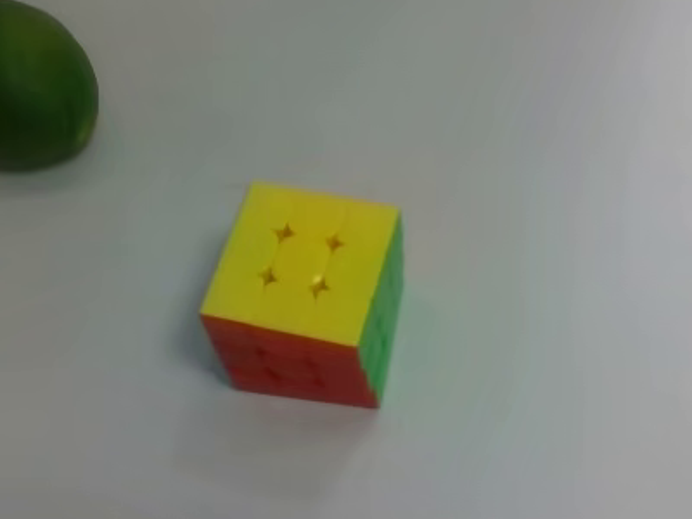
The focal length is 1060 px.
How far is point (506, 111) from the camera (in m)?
0.432
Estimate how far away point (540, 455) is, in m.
0.356
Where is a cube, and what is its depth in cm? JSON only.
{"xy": [300, 307], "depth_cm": 33.1}
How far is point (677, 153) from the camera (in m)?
0.416
